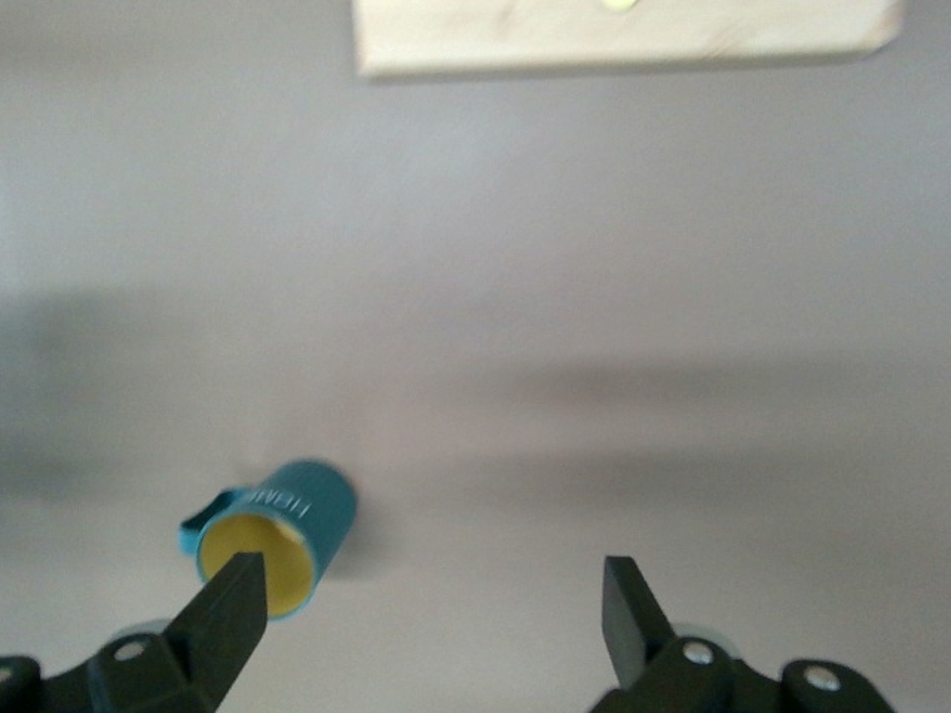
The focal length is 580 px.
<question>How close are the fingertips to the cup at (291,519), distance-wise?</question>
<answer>About 9.3 in.</answer>
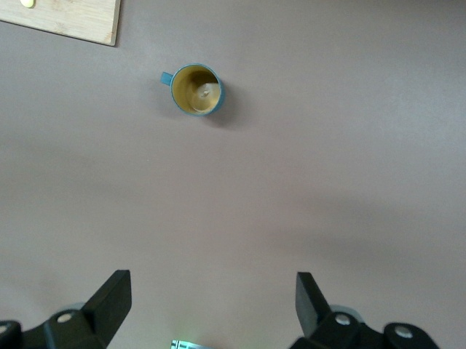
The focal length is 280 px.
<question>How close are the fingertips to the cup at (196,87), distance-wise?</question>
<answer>About 17.3 in.</answer>
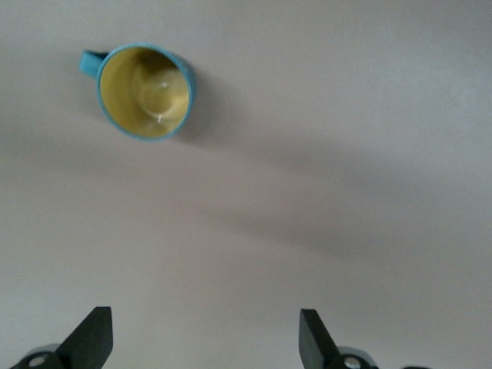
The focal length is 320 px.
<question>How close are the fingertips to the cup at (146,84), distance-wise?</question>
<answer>About 11.3 in.</answer>
